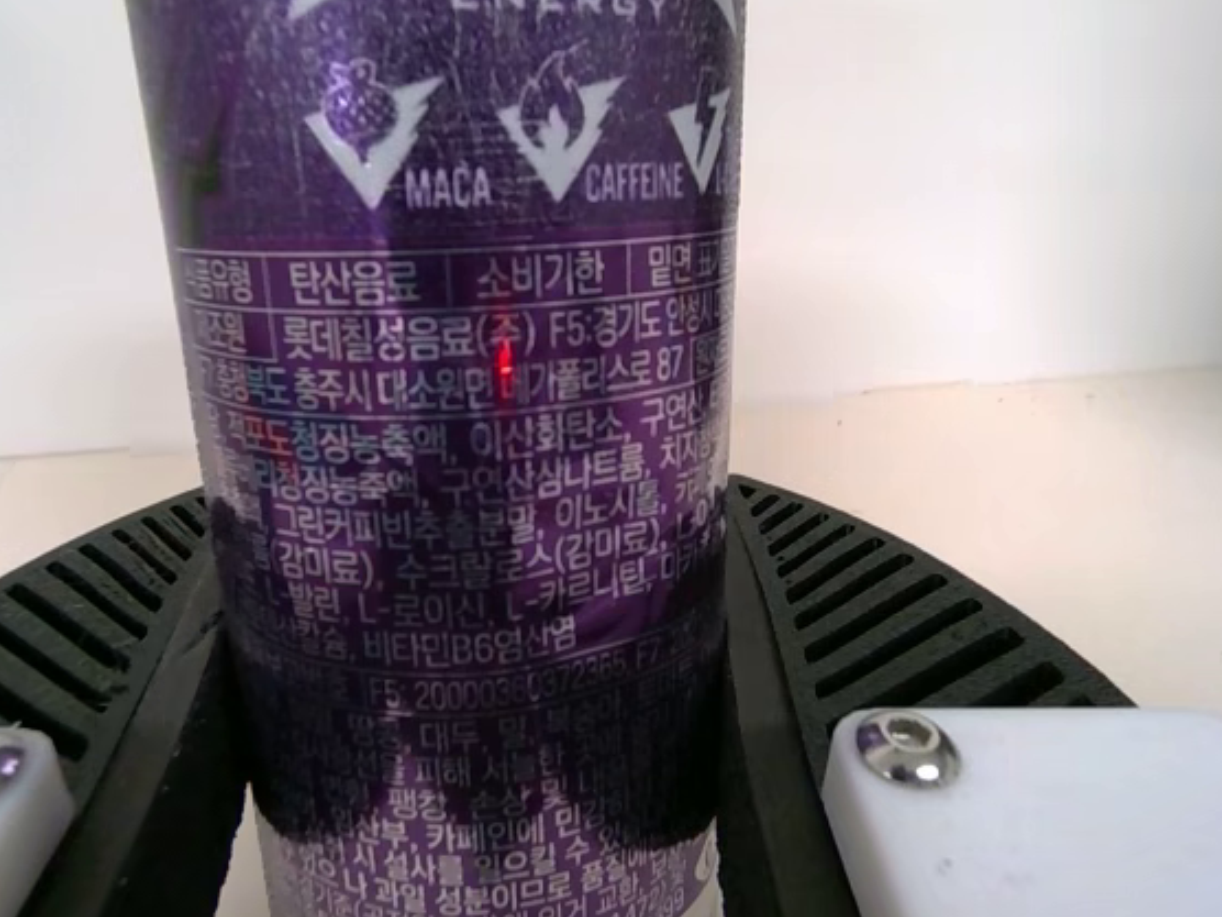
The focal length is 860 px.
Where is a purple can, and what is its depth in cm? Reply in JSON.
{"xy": [447, 130], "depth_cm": 6.5}
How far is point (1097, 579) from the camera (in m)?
0.199
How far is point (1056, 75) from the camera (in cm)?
22.1
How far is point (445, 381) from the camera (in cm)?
7.0
